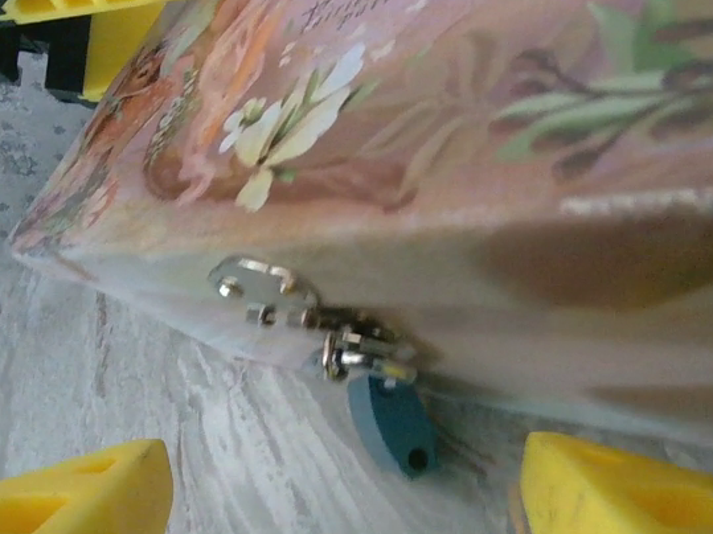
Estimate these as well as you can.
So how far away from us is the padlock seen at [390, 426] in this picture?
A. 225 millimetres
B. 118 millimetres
B

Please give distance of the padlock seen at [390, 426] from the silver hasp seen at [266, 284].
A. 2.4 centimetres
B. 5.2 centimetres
B

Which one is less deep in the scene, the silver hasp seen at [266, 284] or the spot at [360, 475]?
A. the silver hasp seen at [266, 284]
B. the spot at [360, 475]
A

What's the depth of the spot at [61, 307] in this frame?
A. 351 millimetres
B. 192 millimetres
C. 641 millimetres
A

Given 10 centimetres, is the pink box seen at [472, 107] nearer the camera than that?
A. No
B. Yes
B

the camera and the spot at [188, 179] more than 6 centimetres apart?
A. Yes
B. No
A

